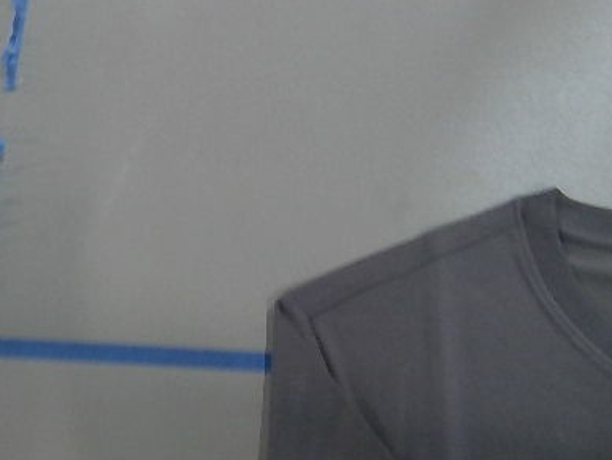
* **depth reading for pixel (530, 365) (cm):** 38.0
* **pixel (451, 194) depth value (cm):** 41.1
* **range to pixel (238, 191) (cm):** 40.3
* **depth reading for pixel (21, 186) (cm):** 39.4
* **real distance pixel (481, 276) to pixel (65, 194) (cm):** 22.6
* **3D dist pixel (530, 365) to pixel (451, 194) (cm):** 10.0
* **distance from camera to pixel (341, 383) (cm):** 37.0
* **pixel (65, 194) observed depth (cm):** 39.5
